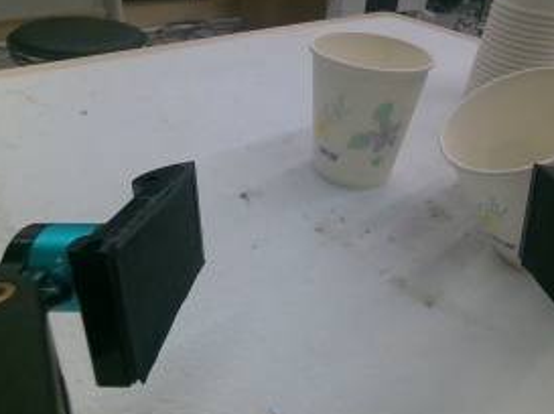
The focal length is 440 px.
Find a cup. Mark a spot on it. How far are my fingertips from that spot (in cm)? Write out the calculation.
Where the fingertips would meet: at (360, 213), depth ≈ 11.4 cm
Cup: at (360, 149), depth ≈ 25.9 cm
Ahead = object depth − fingertip depth = 25.9 − 11.4 = 14.5 cm
Right of the fingertips ≈ 1.2 cm
Down from the fingertips ≈ -2.8 cm
Distance = √(ahead² + right² + down²) = √(14.5² + 1.2² + (-2.8)²) = 14.8 cm
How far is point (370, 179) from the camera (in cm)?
27.6
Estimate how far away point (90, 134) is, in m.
0.297
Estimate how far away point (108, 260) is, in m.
0.067
